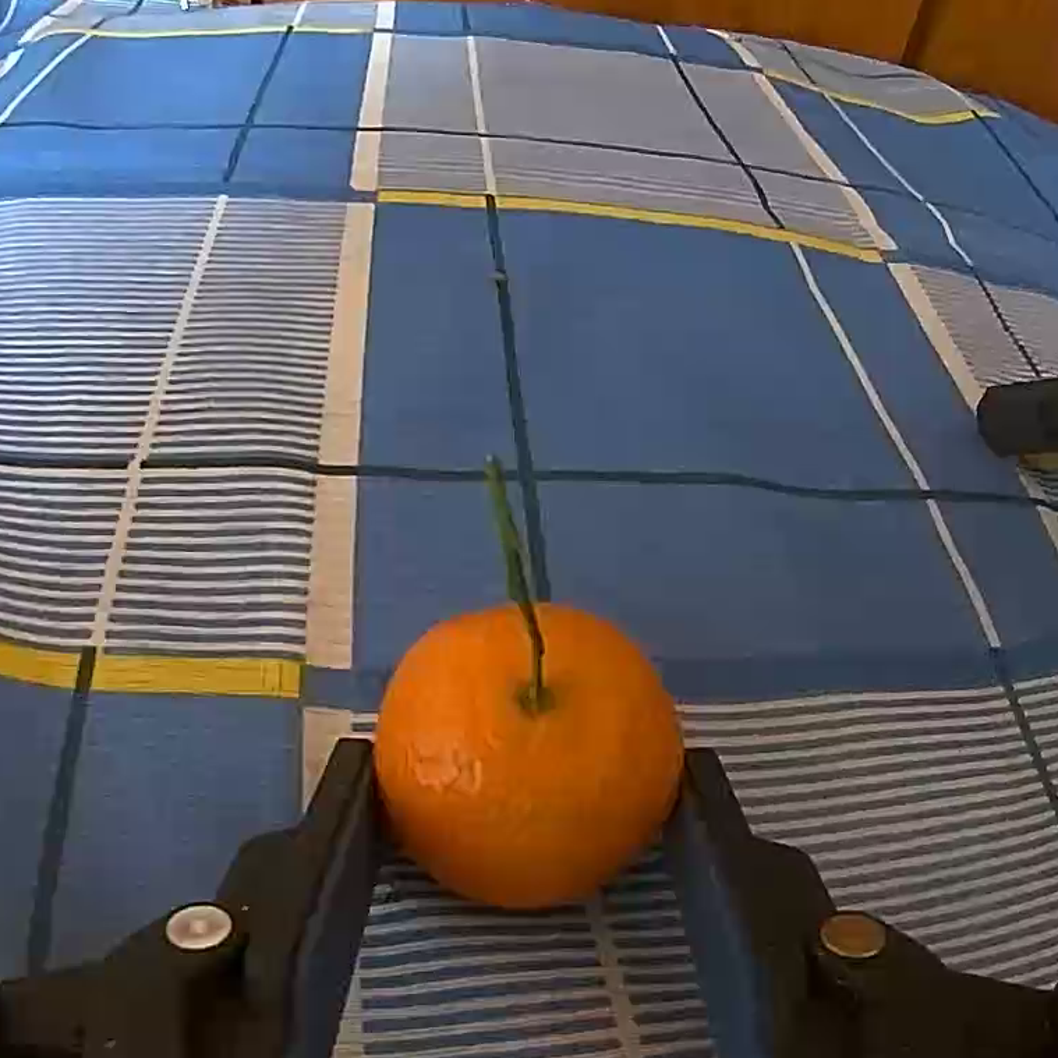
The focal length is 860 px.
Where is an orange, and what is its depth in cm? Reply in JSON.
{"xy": [524, 802], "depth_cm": 9.9}
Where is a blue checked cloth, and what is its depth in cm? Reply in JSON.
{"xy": [137, 361], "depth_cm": 17.4}
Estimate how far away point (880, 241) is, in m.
0.27
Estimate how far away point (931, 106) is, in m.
0.37
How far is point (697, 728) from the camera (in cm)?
13.9
